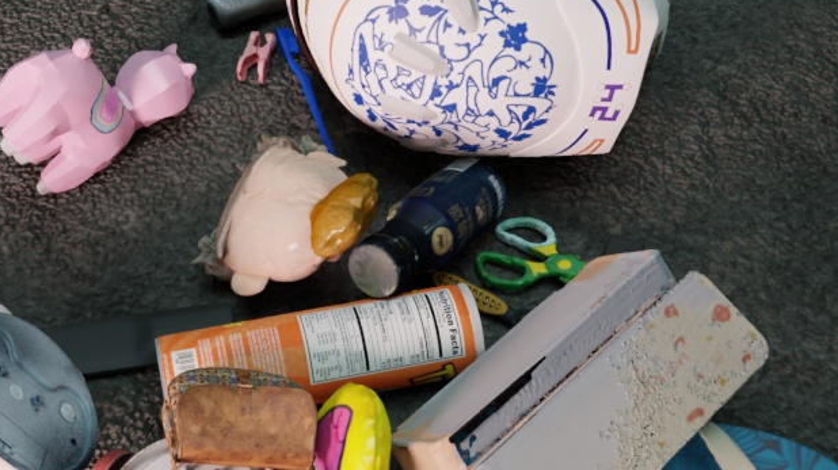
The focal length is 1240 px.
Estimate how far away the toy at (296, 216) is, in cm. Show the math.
Edge pixels: (324, 146), (233, 292)
True size across the view: about 12.0 cm
Size in the image = sqrt((324 - 233)^2 + (292 - 146)^2) = 172 px
Distance from the camera = focal length * true size / size in the image = 1240 * 12.0 / 172 = 86.5 cm
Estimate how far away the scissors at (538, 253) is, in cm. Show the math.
Edge pixels: (475, 261), (585, 261)
True size across the view: about 8.0 cm
Size in the image = 585 - 475 = 110 px
Distance from the camera = focal length * true size / size in the image = 1240 * 8.0 / 110 = 90.2 cm
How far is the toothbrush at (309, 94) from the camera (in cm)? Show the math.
Edge pixels: (282, 26), (329, 153)
True size across the view: about 11.1 cm
Size in the image = sqrt((329 - 282)^2 + (153 - 26)^2) = 135 px
Distance from the camera = focal length * true size / size in the image = 1240 * 11.1 / 135 = 102.0 cm
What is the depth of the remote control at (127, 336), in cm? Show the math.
Edge pixels: (48, 336), (231, 309)
True size across the view: about 12.9 cm
Size in the image = sqrt((231 - 48)^2 + (336 - 309)^2) = 185 px
Distance from the camera = focal length * true size / size in the image = 1240 * 12.9 / 185 = 86.5 cm
